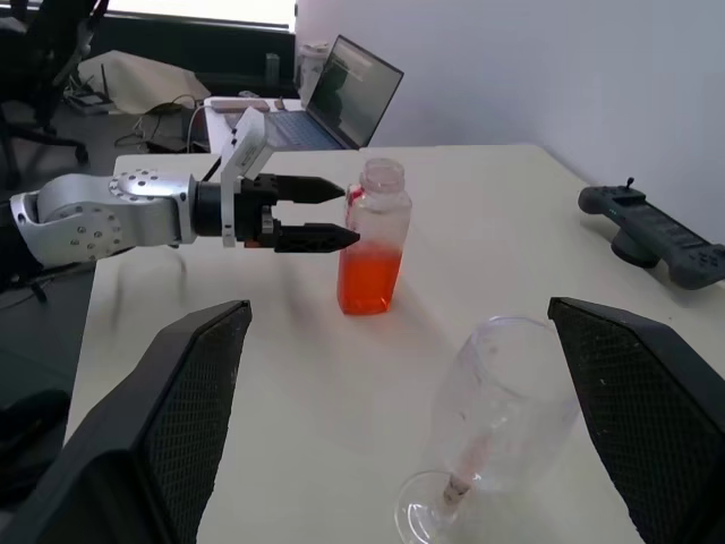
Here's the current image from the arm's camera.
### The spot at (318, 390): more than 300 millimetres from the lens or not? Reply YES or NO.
YES.

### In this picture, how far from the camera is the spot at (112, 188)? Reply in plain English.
About 377 millimetres from the camera.

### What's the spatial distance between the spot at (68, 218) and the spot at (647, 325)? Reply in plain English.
roughly 394 millimetres

